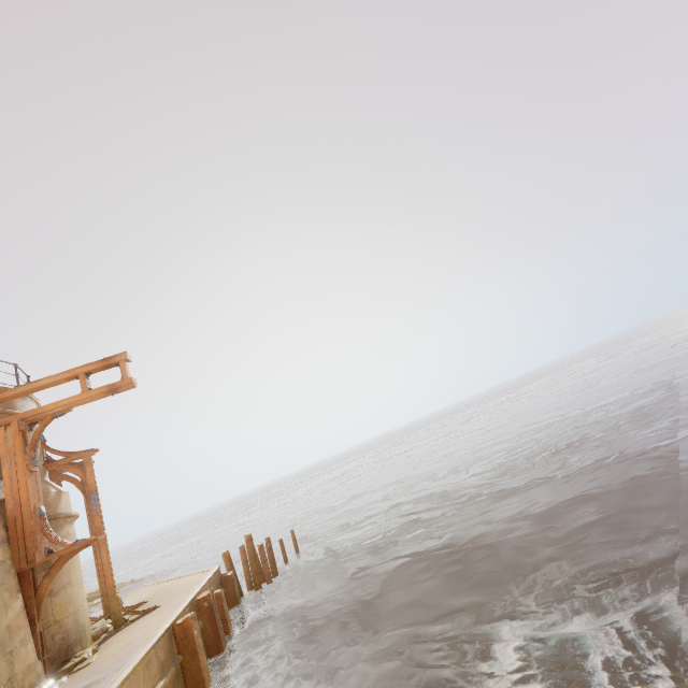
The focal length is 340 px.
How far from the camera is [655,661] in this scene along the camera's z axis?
4.89 m

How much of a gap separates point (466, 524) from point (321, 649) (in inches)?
281

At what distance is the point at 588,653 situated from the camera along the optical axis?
5621 mm

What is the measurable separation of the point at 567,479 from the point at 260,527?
119ft

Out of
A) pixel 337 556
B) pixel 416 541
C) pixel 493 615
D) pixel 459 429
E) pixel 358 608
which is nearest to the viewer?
pixel 493 615

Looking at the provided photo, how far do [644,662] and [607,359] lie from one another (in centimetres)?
8661

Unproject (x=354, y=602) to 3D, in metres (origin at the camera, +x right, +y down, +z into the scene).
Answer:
(0.33, 8.24, 10.96)

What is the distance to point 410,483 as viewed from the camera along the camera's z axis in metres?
27.6

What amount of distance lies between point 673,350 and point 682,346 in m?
1.78

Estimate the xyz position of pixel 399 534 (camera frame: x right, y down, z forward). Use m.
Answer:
(2.54, 8.77, 15.80)

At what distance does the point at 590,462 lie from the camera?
14539mm

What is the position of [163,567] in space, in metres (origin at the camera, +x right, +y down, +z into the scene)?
(-21.80, 27.01, 41.66)

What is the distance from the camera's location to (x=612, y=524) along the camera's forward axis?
30.0ft

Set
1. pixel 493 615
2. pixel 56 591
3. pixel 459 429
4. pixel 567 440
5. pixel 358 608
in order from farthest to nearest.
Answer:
pixel 459 429 > pixel 567 440 > pixel 358 608 > pixel 56 591 > pixel 493 615

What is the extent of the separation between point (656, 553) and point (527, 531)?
12.7 feet

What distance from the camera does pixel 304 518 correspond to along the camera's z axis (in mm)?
32531

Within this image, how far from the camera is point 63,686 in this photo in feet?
21.9

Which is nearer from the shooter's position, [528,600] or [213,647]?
[528,600]

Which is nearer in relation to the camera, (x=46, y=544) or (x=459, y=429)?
(x=46, y=544)

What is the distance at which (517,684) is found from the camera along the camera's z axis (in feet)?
16.8

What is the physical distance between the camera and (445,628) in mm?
7781

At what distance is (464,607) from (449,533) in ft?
17.5
